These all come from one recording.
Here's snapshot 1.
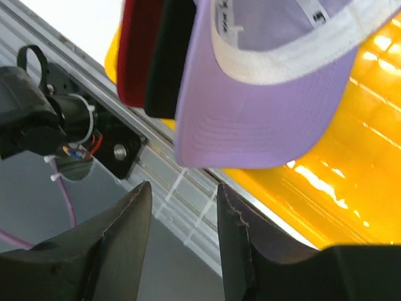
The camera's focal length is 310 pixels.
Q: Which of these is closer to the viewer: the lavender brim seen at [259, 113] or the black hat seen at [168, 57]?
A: The black hat
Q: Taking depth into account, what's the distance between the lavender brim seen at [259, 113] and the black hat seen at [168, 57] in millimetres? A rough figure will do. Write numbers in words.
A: Eighty-six millimetres
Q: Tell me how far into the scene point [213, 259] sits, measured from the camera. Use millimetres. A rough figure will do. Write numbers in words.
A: Three hundred sixty-four millimetres
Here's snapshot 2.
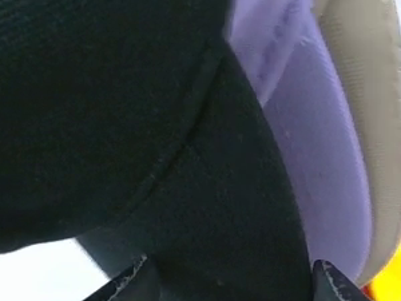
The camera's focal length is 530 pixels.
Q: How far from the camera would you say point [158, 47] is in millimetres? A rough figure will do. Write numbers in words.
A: Ninety-five millimetres
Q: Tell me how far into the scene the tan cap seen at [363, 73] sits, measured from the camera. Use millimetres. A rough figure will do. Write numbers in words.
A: One hundred ten millimetres
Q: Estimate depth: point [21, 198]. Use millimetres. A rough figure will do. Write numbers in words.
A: One hundred ten millimetres
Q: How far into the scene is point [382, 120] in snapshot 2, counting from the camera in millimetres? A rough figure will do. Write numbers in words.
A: One hundred seventeen millimetres
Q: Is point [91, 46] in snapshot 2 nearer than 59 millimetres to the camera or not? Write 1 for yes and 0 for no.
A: 0
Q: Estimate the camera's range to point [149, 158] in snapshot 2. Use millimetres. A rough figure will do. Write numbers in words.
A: One hundred fourteen millimetres
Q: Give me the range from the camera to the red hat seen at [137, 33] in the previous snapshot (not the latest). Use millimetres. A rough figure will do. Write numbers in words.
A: Two hundred eight millimetres
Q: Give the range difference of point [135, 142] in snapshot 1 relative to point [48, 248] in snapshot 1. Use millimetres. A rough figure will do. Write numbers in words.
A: Three hundred eighteen millimetres
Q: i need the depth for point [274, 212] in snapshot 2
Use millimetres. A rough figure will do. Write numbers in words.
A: One hundred twenty-five millimetres
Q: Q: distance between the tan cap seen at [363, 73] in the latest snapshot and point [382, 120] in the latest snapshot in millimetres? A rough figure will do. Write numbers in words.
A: Fourteen millimetres
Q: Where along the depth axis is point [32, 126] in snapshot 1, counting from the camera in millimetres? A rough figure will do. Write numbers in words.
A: Three hundred three millimetres
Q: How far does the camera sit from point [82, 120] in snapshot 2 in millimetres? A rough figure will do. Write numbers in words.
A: One hundred two millimetres
